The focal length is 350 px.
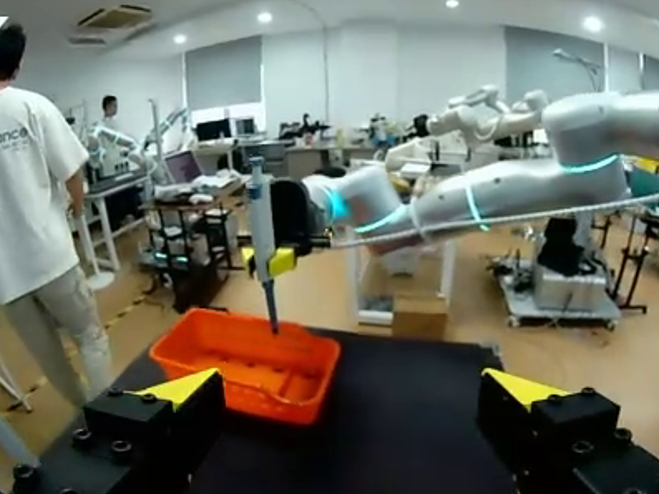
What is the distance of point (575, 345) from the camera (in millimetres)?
1580

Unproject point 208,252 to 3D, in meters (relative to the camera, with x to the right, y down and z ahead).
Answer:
(-0.973, 0.047, 2.718)

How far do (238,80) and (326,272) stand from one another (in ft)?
14.090

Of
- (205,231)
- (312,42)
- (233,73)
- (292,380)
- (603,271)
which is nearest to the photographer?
(292,380)

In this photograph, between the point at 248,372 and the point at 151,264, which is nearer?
the point at 248,372

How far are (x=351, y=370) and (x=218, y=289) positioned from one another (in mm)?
2063

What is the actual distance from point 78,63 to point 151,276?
11.657ft

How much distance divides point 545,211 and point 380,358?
38.1cm

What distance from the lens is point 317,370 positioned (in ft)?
1.916

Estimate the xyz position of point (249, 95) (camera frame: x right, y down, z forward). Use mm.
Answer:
(-1344, -2512, 5374)

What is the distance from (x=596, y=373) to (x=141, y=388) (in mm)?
1941

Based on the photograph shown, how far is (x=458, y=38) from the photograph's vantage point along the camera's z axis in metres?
4.168

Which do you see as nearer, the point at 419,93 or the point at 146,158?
the point at 146,158

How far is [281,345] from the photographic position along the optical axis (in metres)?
0.597

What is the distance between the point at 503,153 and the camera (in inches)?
148.46

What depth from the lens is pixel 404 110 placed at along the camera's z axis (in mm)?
4760

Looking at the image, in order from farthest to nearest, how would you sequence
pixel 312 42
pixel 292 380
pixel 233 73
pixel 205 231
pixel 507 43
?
pixel 233 73 → pixel 312 42 → pixel 507 43 → pixel 205 231 → pixel 292 380

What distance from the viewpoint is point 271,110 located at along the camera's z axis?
537.7 cm

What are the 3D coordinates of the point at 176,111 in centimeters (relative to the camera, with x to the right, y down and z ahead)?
(-153.2, -133.6, 309.4)

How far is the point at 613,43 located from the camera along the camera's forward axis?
10.873 ft

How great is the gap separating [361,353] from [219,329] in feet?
0.876

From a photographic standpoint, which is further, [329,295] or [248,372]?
[329,295]

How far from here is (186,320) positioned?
604 millimetres
